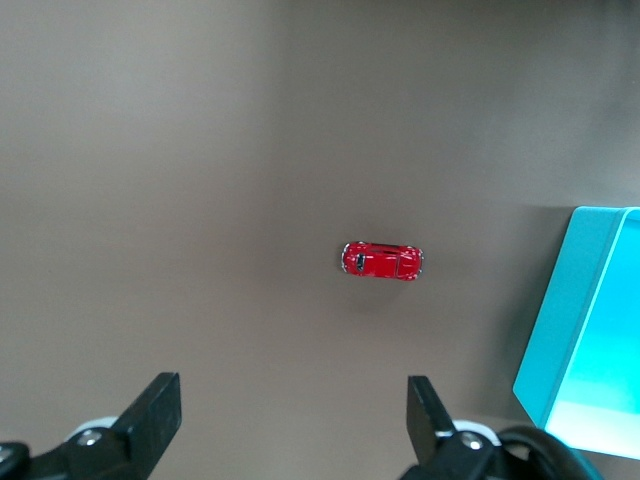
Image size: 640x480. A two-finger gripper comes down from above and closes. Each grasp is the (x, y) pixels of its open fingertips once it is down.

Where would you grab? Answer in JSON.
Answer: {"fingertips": [[379, 280], [385, 237]]}

